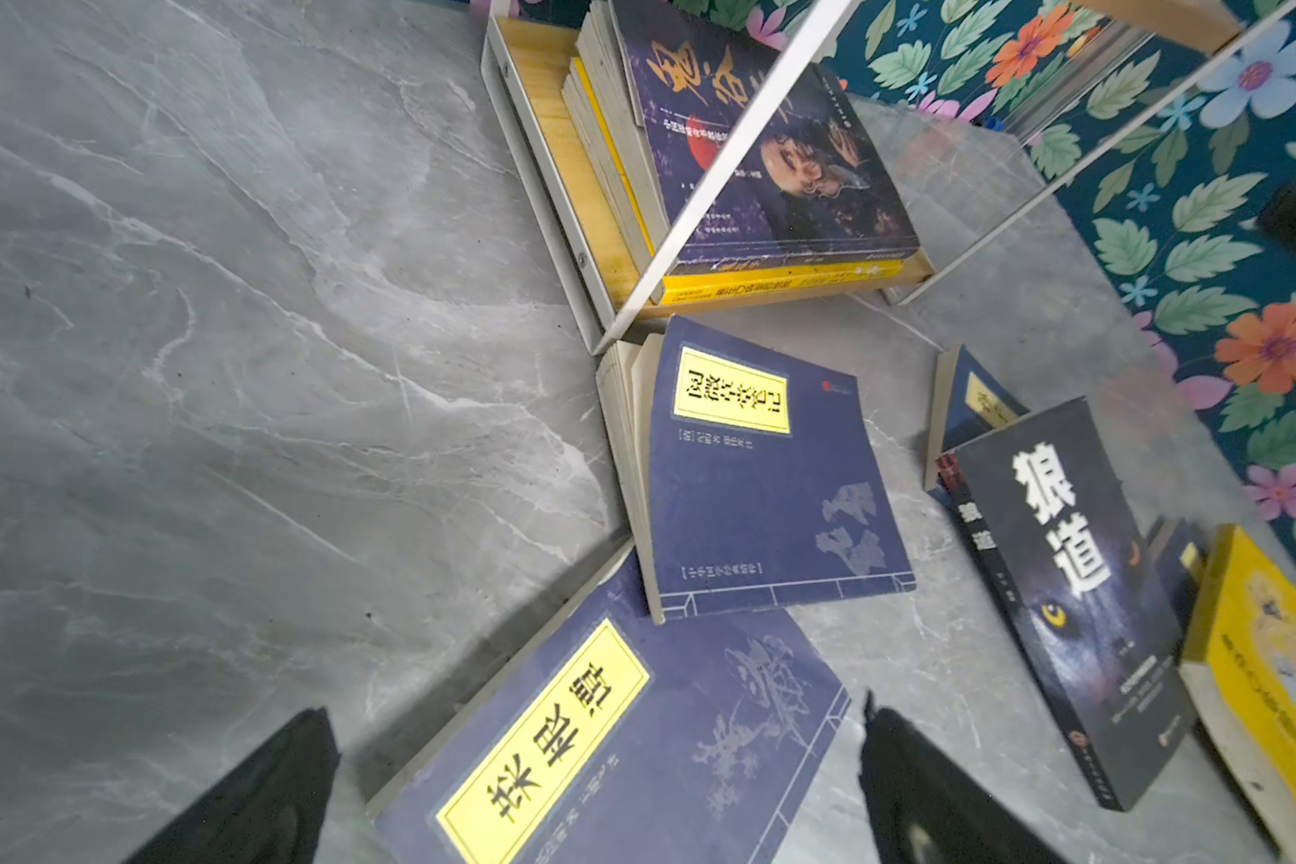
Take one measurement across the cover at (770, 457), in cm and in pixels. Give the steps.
Physical size ≈ 12.8 cm
Opposite edges: (757, 346), (788, 604)
Apparent size = sqrt((788 - 757)^2 + (604 - 346)^2) = 260 px
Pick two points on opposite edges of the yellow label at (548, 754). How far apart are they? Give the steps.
Physical size ≈ 3.0 cm
Opposite edges: (514, 725), (574, 776)
Apparent size = sqrt((574 - 514)^2 + (776 - 725)^2) = 79 px
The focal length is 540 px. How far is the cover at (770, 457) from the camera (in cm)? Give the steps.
Distance from the camera = focal length * physical size / apparent size = 540 * 12.8 / 260 = 26.6 cm
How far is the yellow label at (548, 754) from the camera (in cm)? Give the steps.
Distance from the camera = focal length * physical size / apparent size = 540 * 3.0 / 79 = 20.5 cm
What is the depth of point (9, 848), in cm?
15.4
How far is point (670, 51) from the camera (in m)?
0.297
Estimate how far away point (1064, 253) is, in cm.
61.6
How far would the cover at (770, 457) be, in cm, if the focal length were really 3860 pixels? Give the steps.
Distance from the camera = focal length * physical size / apparent size = 3860 * 12.8 / 260 = 190.0 cm
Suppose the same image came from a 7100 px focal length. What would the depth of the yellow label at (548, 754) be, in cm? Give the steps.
Distance from the camera = focal length * physical size / apparent size = 7100 * 3.0 / 79 = 269.6 cm
